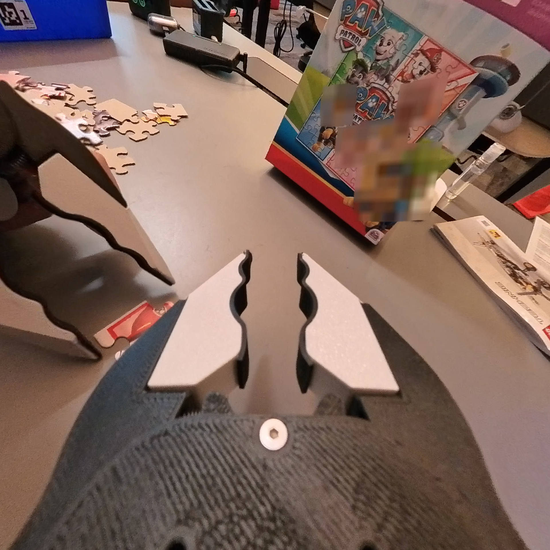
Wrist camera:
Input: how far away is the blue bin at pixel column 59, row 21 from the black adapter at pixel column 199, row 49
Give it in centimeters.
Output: 20.2
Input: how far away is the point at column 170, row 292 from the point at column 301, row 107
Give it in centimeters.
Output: 24.4
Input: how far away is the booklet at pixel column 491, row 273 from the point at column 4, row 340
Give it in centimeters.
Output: 48.4
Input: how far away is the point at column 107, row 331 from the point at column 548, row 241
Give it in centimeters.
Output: 63.6
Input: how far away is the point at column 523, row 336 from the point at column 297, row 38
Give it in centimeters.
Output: 427.7
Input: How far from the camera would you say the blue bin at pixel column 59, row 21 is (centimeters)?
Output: 35.0
